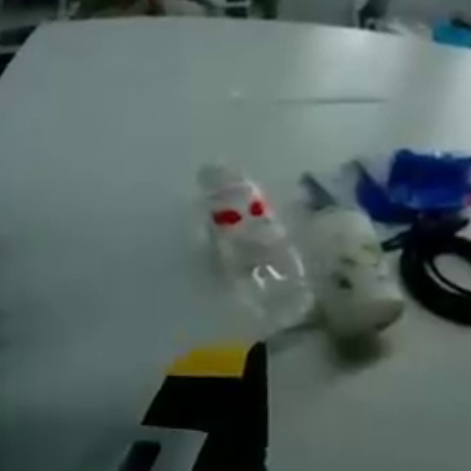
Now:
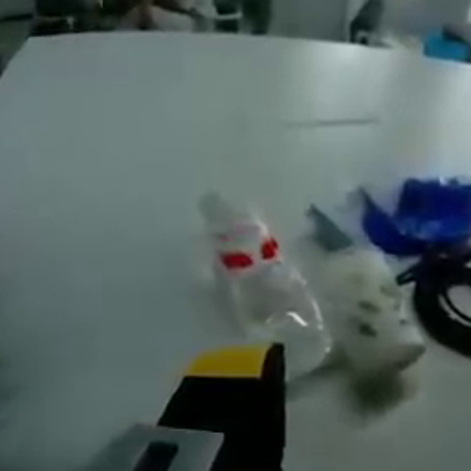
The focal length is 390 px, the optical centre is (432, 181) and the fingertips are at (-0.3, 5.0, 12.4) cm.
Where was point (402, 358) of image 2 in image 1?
[382, 319]
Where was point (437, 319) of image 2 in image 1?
[422, 286]
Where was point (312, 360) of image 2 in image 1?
[293, 315]
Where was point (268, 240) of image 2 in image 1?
[257, 199]
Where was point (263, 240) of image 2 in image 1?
[252, 199]
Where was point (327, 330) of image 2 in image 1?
[309, 287]
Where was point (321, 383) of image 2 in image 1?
[302, 337]
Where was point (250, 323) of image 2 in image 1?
[237, 278]
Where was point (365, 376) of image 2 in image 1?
[345, 336]
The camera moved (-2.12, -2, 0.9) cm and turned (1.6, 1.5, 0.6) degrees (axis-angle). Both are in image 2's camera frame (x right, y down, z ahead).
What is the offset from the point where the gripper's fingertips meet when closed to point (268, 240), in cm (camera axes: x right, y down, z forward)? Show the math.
In image 1: (257, 199)
Lens distortion: too large to triangulate
Estimated depth: about 26.9 cm
Right of the camera: about -12.2 cm
Down from the camera: about 4.4 cm
Offset = (right, down, depth) - fingertips = (-12.2, 4.4, 26.9) - (-0.3, 5.0, 12.4) = (-11.9, -0.6, 14.5) cm
Between the fingers? no
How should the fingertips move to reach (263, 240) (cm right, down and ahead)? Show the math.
In image 1: (252, 199)
Lens distortion: too large to triangulate
Estimated depth: about 26.5 cm
Right of the camera: about -12.4 cm
Down from the camera: about 4.3 cm
Offset = (right, down, depth) - fingertips = (-12.4, 4.3, 26.5) - (-0.3, 5.0, 12.4) = (-12.1, -0.7, 14.1) cm
Between the fingers? no
